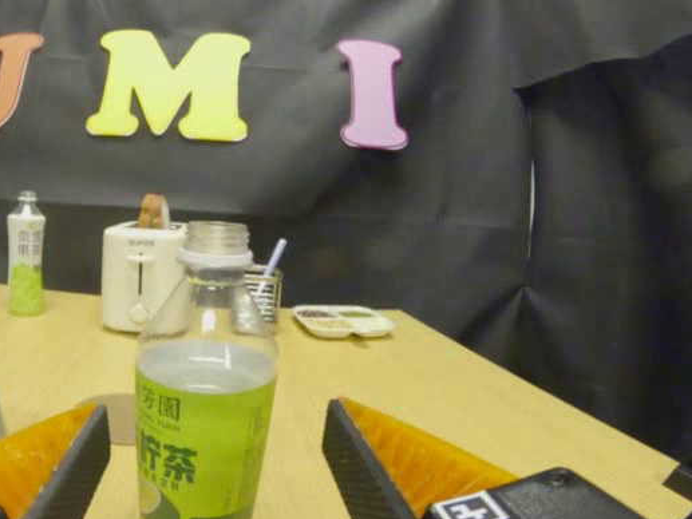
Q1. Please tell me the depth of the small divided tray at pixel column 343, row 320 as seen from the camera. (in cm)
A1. 70.4 centimetres

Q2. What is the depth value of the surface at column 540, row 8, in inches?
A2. 33.1 inches

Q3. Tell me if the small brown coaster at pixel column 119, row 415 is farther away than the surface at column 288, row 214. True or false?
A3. false

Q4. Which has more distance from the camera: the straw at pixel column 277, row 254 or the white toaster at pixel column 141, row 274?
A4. the straw

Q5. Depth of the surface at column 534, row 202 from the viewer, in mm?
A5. 1011 millimetres

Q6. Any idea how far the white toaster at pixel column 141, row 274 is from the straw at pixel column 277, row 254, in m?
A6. 0.243 metres

